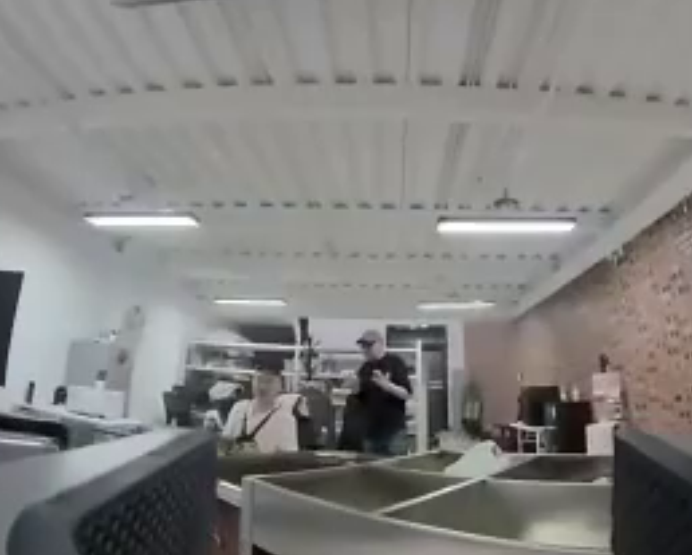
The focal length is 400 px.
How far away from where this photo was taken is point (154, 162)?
3.331 m

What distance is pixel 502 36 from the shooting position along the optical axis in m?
1.751

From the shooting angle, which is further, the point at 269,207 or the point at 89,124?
the point at 269,207

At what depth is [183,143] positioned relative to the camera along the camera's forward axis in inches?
118.54

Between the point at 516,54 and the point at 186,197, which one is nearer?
the point at 516,54

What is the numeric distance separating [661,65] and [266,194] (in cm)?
333.2

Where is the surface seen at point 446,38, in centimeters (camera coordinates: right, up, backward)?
(49.2, 123.6, -182.2)

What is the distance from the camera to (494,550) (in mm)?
263

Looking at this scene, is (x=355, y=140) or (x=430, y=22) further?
(x=355, y=140)

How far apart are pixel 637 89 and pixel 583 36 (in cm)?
65.4

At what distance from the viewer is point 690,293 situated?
2279mm

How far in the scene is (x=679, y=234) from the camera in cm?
237.6

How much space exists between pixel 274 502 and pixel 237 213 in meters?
3.902

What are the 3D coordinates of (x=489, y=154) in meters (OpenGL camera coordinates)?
(1.075, 0.929, -2.822)

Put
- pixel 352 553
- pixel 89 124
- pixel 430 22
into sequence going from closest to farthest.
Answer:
pixel 352 553 < pixel 430 22 < pixel 89 124

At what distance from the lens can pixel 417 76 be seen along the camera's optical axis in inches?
83.80

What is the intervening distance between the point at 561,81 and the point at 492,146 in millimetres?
774

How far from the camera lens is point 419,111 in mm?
2165

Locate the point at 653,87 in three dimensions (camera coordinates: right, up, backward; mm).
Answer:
(1876, 1154, -1870)

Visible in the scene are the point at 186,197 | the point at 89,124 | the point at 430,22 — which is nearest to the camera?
the point at 430,22

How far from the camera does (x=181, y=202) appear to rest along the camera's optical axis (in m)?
4.085

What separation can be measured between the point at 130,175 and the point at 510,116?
130.54 inches

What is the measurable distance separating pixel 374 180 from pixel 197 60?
1.742m
